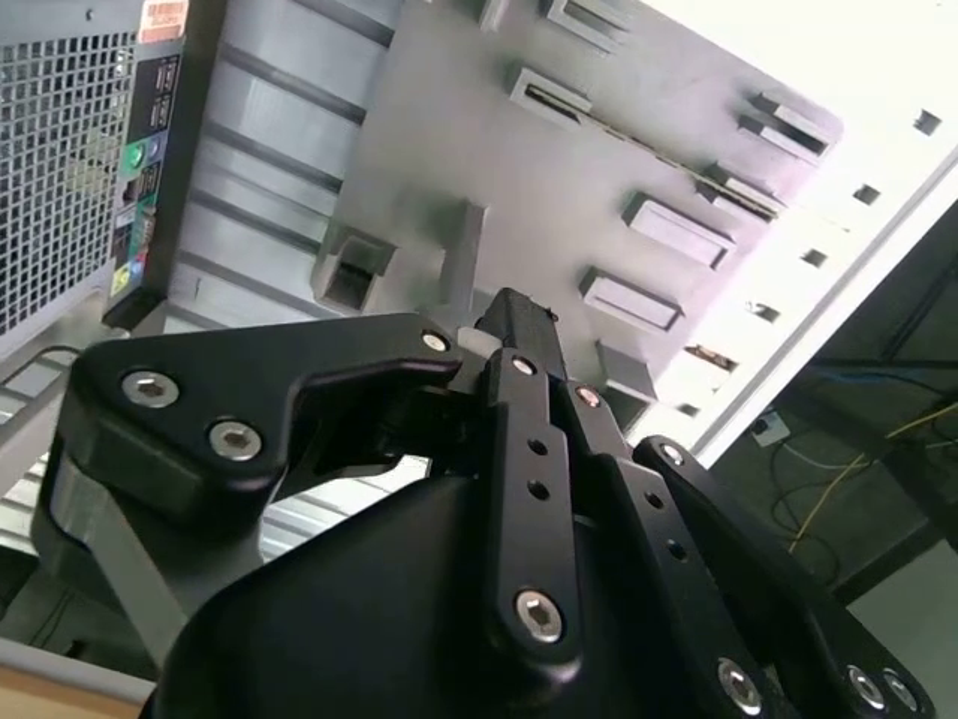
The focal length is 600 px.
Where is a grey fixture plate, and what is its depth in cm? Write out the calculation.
Pixel: (443, 138)
Endpoints: (369, 112), (754, 244)
Size in the image = √((754 − 369)² + (244 − 112)²) = 407 px
Actual size ≈ 21.5 cm
Depth = focal length × actual size ÷ size in the image = 600 × 21.5 ÷ 407 = 31.7 cm
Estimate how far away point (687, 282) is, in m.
0.334
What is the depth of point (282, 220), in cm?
33.3
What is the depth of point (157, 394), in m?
0.074
